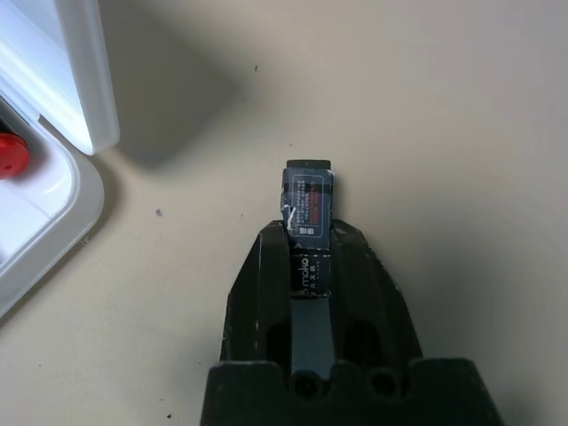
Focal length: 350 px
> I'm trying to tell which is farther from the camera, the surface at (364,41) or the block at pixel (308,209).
The surface at (364,41).
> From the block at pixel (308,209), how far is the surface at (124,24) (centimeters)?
11 cm.
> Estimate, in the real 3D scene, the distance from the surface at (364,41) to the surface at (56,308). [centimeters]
15 cm.
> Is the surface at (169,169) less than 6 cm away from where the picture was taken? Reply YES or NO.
NO.
